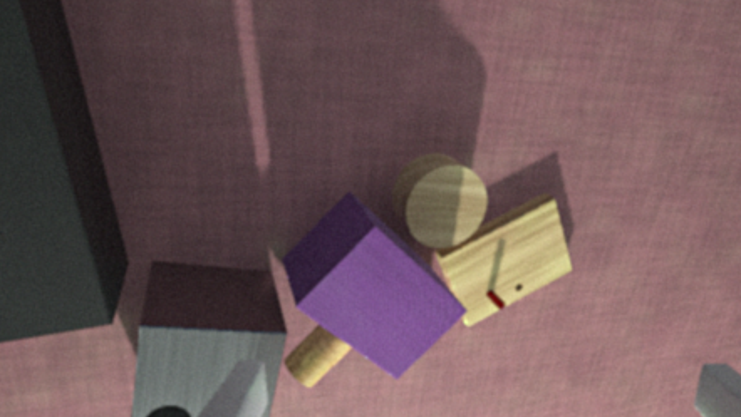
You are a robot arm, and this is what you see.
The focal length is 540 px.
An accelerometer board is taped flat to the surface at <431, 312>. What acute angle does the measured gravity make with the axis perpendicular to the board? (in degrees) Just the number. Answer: 0
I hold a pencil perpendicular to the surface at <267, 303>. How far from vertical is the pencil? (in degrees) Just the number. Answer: 90
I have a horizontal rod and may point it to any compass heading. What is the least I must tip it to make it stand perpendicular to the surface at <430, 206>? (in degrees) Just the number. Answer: 90
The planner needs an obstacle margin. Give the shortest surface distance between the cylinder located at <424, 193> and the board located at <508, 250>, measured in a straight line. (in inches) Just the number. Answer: 0.5
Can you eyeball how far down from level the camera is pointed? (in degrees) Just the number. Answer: 64
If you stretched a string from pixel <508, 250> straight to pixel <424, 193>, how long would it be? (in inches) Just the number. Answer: 3.2
